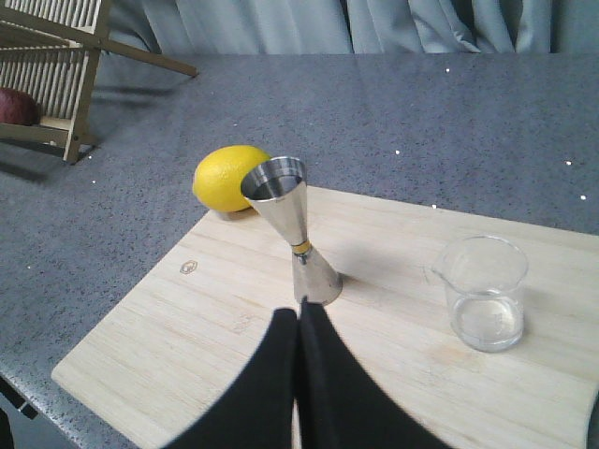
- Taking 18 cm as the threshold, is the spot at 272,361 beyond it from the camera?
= no
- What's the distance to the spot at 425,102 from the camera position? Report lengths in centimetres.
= 57.4
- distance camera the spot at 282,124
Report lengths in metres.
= 0.635
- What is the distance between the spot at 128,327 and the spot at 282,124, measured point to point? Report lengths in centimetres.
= 34.5
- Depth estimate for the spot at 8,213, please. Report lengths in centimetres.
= 66.9
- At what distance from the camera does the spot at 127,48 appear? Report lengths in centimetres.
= 75.3
